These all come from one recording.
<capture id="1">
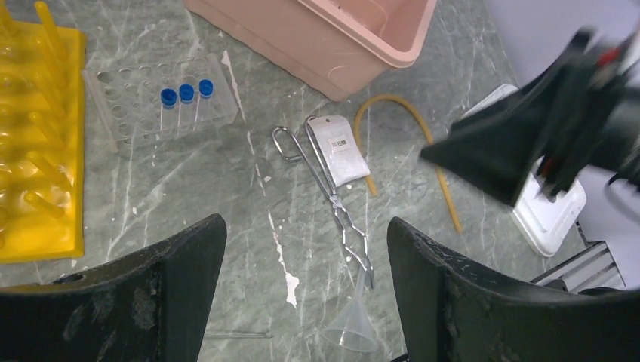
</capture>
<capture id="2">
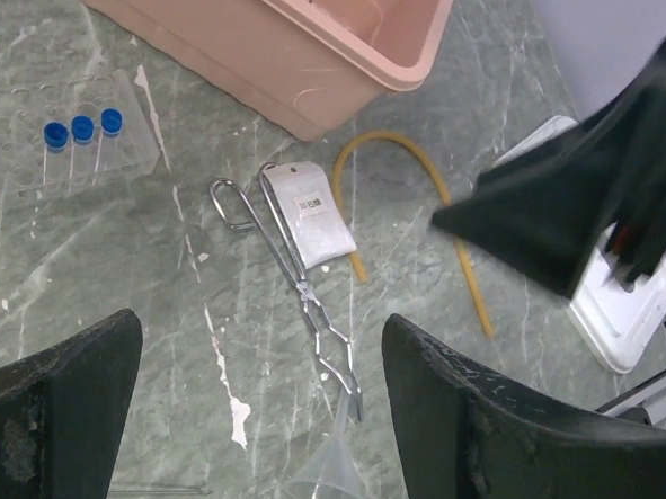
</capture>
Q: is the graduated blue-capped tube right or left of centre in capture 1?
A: left
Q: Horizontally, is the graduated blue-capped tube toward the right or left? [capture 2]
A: left
